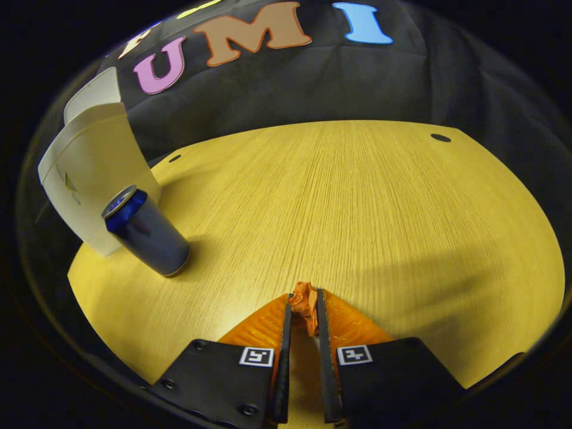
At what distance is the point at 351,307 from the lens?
0.365 feet

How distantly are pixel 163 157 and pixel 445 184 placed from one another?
3.359 ft

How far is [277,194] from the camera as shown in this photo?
0.891ft

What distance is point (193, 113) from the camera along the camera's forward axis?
0.624 metres

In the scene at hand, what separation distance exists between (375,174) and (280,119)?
51.3 centimetres

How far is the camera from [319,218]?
21.8 cm

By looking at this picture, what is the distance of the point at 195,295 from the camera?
0.168 m

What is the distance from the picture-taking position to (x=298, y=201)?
0.818 ft

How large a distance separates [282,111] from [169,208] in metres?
0.529

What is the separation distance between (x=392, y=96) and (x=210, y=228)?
702 millimetres

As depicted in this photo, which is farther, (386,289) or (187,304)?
(187,304)

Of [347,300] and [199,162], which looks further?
[199,162]

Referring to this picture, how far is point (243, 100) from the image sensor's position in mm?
583

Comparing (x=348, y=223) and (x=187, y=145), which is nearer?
(x=348, y=223)

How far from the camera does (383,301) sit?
0.127 meters

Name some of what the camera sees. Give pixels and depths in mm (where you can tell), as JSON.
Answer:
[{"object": "blue pop can", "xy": [147, 231], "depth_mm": 154}, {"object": "orange crumpled paper", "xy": [304, 303], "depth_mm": 128}, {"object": "wooden desk", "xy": [371, 208], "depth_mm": 212}, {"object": "bin", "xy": [93, 179]}]

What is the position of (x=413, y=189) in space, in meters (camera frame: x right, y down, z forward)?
(0.170, -0.043, 0.225)

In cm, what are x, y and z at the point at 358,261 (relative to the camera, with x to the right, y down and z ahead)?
(6.5, 4.7, 16.3)
